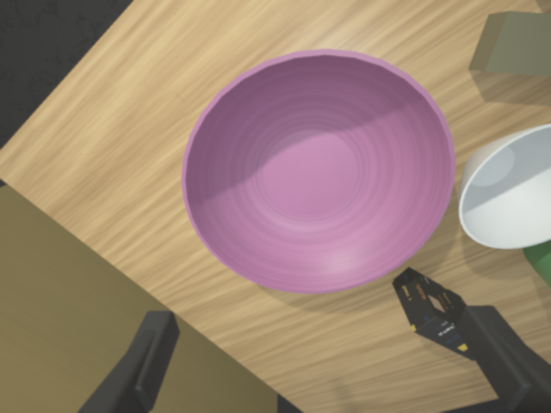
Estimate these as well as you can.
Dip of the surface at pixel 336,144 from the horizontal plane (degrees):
0 deg
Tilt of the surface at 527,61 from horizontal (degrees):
0 deg
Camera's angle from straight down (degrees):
30 deg
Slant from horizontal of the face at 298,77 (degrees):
50 deg
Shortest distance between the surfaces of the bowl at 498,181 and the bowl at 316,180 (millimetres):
6 millimeters
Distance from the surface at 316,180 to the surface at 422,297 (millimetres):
149 millimeters
